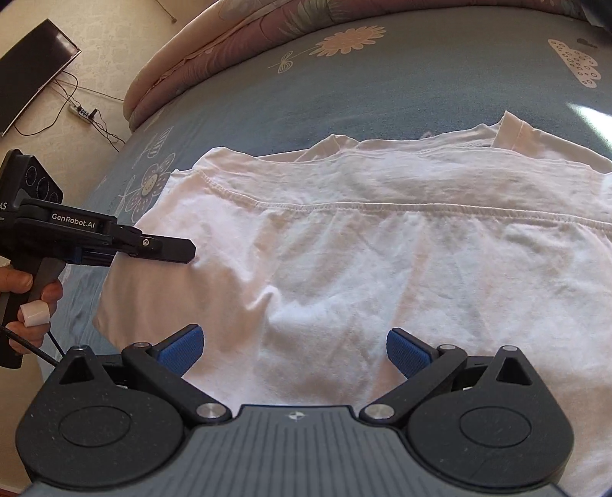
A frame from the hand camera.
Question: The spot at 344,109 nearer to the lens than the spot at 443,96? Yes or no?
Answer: no

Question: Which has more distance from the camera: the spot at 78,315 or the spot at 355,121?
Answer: It would be the spot at 78,315.

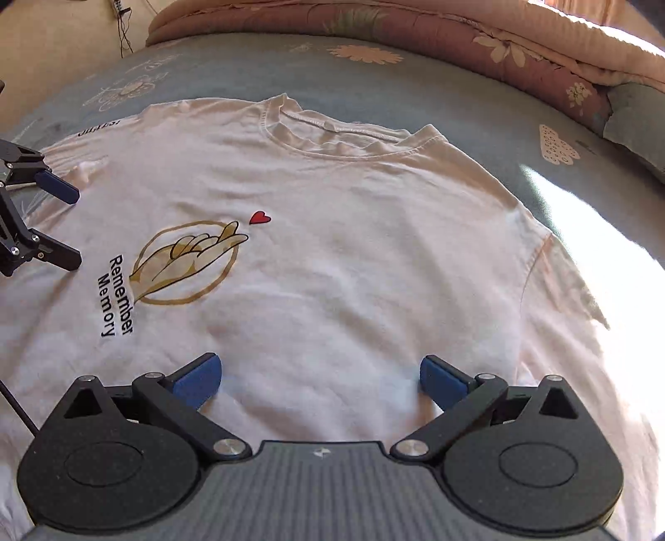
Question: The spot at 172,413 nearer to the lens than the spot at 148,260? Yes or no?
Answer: yes

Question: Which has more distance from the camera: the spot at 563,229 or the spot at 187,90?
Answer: It would be the spot at 187,90.

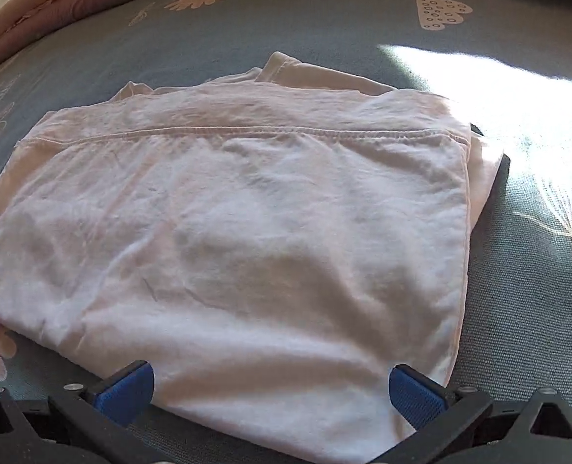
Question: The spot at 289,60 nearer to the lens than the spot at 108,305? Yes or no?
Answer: no

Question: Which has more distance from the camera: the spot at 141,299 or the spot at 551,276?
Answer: It would be the spot at 141,299.

